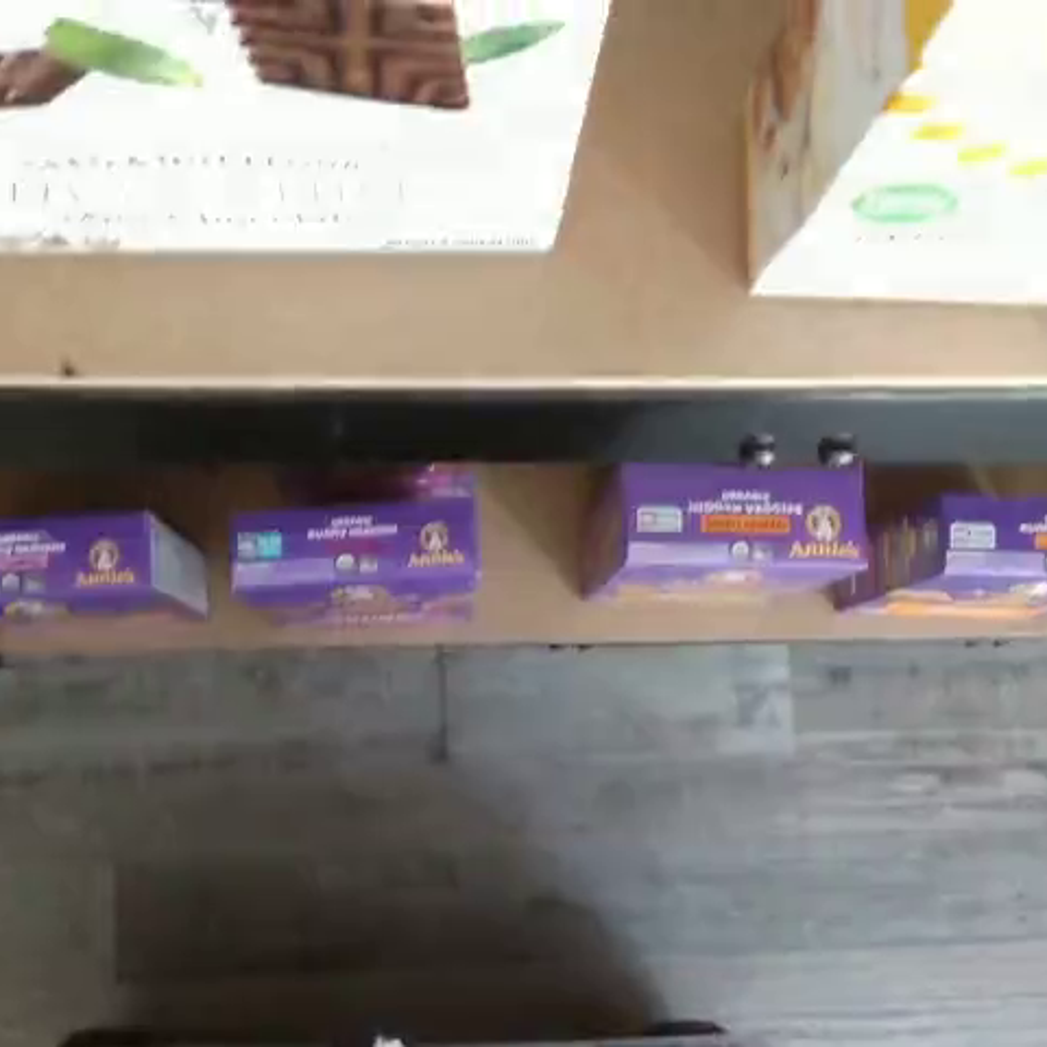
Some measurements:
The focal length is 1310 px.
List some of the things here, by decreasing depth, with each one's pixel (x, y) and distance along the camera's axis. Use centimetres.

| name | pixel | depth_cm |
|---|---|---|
| purple snack box | [655, 531] | 74.2 |
| purple snack box | [393, 561] | 73.4 |

